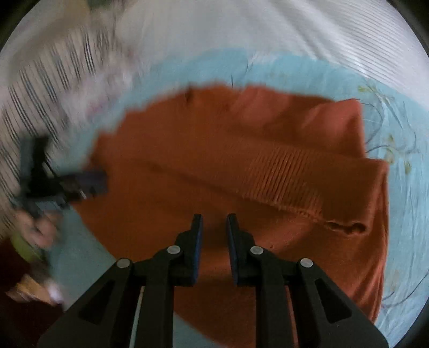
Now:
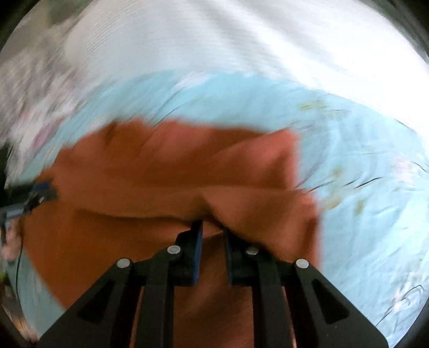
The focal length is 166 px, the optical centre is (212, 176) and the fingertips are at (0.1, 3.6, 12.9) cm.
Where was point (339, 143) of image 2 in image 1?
[391, 118]
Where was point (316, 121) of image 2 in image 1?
[372, 101]
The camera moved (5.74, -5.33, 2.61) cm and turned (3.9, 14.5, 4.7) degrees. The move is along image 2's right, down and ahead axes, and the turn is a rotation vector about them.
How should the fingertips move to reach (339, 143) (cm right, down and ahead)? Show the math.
Same point in image 1: (391, 118)
Lens distortion: too large to triangulate
Depth ≈ 16.8 cm
Right of the camera ≈ 16.8 cm
Down from the camera ≈ -4.4 cm
From the fingertips = (right, down, depth) - fingertips = (16.8, -4.4, 16.8) - (0.1, 3.6, 12.9) = (16.7, -8.0, 3.9) cm
Would closing now pinch that exact spot? no
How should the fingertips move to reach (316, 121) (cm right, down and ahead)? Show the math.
Same point in image 1: (372, 101)
Lens distortion: too large to triangulate
Depth ≈ 19.8 cm
Right of the camera ≈ 15.1 cm
Down from the camera ≈ -8.1 cm
From the fingertips = (right, down, depth) - fingertips = (15.1, -8.1, 19.8) - (0.1, 3.6, 12.9) = (15.0, -11.7, 6.9) cm
Would closing now pinch that exact spot? no
